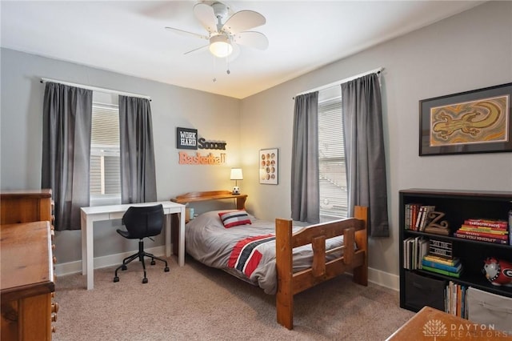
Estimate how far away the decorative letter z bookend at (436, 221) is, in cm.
222.1
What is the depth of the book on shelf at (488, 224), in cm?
192.9
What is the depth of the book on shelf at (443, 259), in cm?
217.0
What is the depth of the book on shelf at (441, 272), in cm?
214.6
